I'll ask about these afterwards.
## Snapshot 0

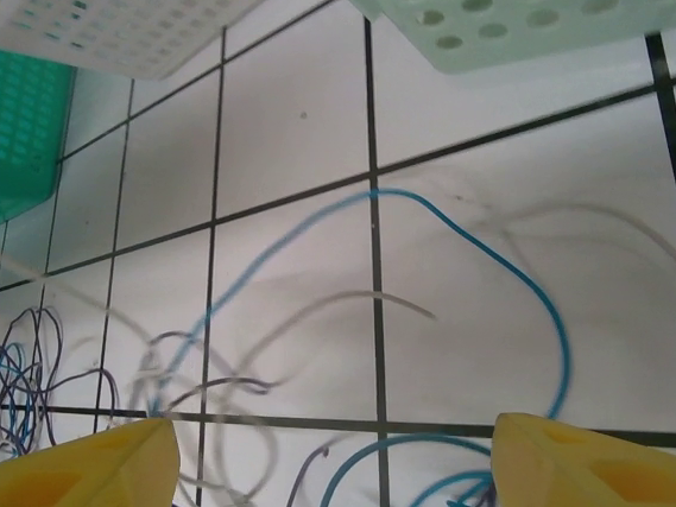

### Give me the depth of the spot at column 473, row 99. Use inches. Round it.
7

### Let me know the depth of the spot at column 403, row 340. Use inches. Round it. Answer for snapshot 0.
7

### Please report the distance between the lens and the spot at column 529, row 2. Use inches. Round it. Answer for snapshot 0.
5

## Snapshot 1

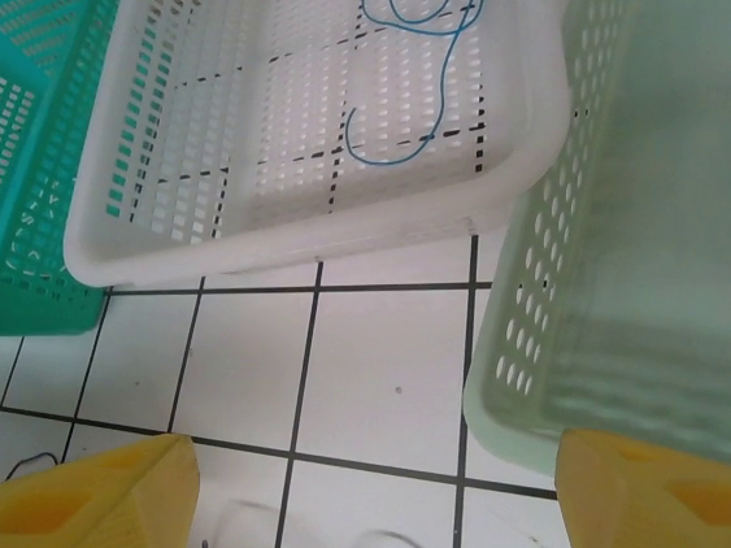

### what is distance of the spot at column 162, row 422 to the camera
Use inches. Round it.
14

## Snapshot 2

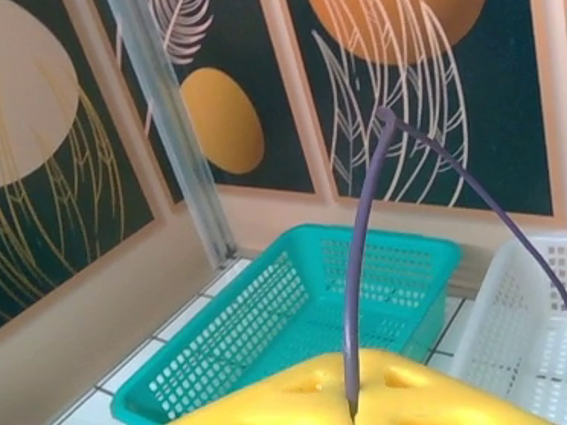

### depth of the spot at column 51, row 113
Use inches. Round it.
33

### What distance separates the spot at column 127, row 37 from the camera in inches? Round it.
36

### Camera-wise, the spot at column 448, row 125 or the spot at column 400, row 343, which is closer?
spot at column 400, row 343

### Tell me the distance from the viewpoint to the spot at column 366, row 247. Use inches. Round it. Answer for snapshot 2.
31

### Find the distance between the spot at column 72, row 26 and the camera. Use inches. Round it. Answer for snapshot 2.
34

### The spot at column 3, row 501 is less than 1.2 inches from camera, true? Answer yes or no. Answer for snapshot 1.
no

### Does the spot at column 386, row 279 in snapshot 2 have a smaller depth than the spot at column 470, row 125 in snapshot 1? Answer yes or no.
no

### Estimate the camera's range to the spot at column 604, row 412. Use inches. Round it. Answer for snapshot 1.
9

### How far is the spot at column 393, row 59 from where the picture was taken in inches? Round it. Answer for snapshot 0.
8

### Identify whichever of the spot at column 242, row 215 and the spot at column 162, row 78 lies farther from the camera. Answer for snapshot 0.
spot at column 162, row 78

